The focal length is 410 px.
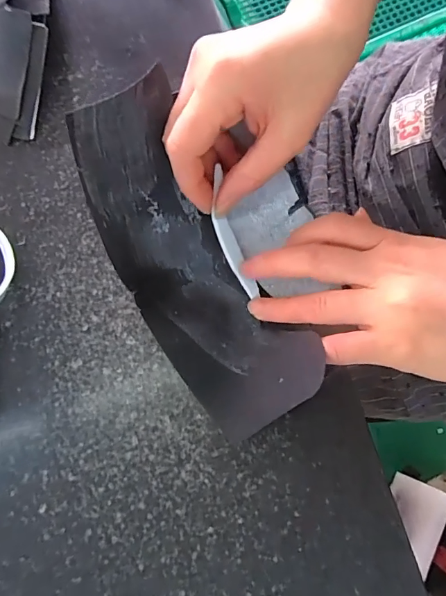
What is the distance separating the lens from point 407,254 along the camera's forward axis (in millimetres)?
203

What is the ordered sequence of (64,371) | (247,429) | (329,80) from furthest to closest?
1. (64,371)
2. (247,429)
3. (329,80)

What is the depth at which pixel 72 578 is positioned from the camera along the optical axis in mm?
227

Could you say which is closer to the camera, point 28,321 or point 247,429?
point 247,429

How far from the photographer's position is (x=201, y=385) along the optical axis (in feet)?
0.81

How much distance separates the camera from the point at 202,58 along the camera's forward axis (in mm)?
192

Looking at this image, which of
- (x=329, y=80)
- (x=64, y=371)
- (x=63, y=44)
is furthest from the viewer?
(x=63, y=44)

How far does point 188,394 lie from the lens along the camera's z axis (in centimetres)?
24.3

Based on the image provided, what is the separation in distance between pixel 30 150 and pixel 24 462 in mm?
198

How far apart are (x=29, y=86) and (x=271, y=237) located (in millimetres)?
193

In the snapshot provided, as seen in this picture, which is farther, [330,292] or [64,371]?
[64,371]

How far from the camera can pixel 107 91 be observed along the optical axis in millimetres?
283

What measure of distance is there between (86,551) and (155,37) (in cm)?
33.1

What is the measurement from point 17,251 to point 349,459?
238 mm

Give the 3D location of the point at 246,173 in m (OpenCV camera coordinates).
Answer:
(0.013, -0.067, 0.217)

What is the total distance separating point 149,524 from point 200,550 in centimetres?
3.1

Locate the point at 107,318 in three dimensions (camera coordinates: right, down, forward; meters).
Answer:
(-0.071, 0.012, 0.254)

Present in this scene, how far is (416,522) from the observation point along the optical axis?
72.6 cm

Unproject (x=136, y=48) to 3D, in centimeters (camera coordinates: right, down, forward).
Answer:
(-6.1, -17.8, 28.8)

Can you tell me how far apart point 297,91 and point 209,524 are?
0.23 m

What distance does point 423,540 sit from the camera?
68.7 cm

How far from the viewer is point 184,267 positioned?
0.25 metres

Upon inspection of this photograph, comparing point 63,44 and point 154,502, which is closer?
point 154,502
